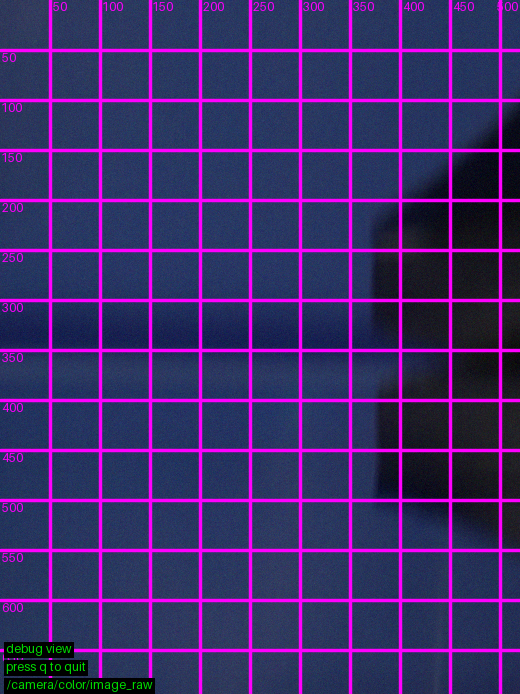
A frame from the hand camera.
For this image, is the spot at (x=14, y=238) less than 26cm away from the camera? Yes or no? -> Yes
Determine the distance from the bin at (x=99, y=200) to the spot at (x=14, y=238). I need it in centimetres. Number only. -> 1.6
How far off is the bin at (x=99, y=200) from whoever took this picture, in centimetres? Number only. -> 18.4
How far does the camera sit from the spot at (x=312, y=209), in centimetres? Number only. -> 19.6
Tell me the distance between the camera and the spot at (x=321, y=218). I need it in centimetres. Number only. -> 19.7
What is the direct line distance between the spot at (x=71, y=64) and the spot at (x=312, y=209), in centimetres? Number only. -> 4.9
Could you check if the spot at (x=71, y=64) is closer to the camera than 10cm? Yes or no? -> No
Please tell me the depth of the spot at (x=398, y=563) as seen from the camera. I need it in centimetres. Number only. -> 20.5
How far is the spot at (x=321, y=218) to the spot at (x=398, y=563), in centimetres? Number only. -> 6.5
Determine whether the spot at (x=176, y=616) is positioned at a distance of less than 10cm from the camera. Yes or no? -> No
